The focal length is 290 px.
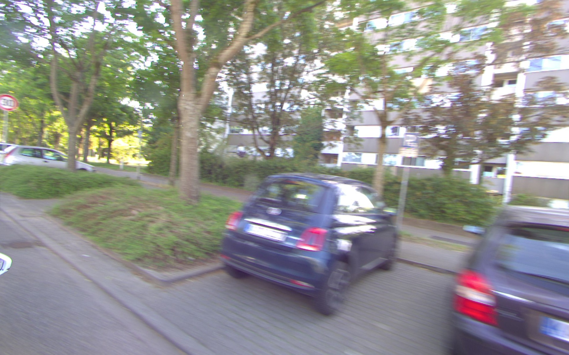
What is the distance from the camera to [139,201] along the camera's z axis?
5940mm

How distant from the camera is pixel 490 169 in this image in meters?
36.6

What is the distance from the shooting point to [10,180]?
893 cm

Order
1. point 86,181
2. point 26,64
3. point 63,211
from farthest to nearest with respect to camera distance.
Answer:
point 26,64 > point 86,181 > point 63,211

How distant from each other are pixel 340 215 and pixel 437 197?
9.10 meters

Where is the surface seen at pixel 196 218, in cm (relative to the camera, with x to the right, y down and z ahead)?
(-159, 56, 521)

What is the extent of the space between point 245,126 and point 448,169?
46.2 ft

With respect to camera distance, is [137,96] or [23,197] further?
[137,96]

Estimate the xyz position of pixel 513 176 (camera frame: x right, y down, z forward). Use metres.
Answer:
(20.09, -0.78, 25.82)

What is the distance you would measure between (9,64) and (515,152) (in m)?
21.0

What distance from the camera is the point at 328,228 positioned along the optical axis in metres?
3.15

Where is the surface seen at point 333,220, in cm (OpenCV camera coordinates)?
(53, 37, 326)

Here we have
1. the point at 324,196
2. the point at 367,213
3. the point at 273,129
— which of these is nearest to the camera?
the point at 324,196

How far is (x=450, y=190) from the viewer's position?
10829mm

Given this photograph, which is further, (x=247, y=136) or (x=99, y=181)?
(x=247, y=136)

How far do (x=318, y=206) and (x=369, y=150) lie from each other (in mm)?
30746

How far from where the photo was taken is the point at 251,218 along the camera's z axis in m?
3.49

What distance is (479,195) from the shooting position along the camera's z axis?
10.6 metres

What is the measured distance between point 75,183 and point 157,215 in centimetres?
612

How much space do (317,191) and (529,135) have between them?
11.3m

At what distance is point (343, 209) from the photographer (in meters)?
3.46

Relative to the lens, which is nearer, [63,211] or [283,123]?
[63,211]

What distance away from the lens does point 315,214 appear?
3.23m
